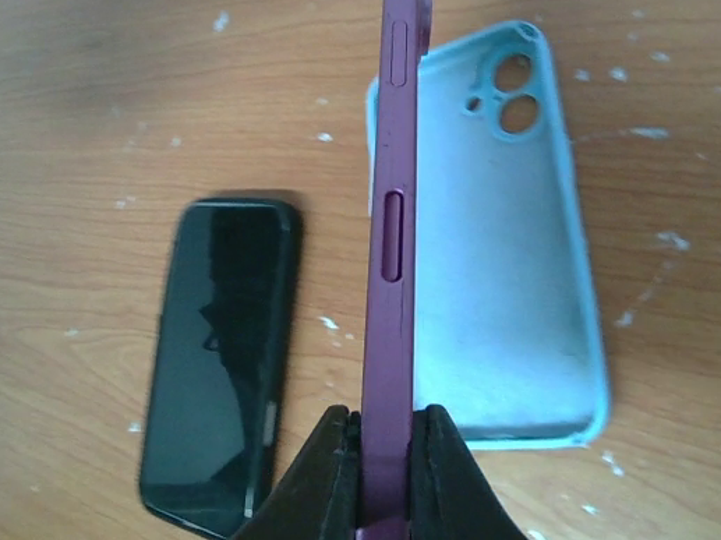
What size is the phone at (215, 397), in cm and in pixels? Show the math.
Physical size ≈ 15.0 cm
Edges: (198, 533), (240, 199)
Size in the image = √((240 − 198)² + (533 − 199)²) = 337 px
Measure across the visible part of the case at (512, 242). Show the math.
Physical size ≈ 15.3 cm
Edges: (512, 21), (512, 448)
Size in the image = 448 − 21 = 427 px
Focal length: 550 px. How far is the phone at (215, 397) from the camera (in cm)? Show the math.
Depth = focal length × physical size ÷ size in the image = 550 × 15.0 ÷ 337 = 24.5 cm
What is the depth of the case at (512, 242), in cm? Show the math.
Depth = focal length × physical size ÷ size in the image = 550 × 15.3 ÷ 427 = 19.7 cm
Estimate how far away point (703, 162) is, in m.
0.174
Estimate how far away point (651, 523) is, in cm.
16.5
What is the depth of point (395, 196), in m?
0.087
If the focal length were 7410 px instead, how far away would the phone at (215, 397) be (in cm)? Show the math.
Depth = focal length × physical size ÷ size in the image = 7410 × 15.0 ÷ 337 = 329.8 cm
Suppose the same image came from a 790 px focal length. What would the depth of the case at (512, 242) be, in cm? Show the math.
Depth = focal length × physical size ÷ size in the image = 790 × 15.3 ÷ 427 = 28.3 cm
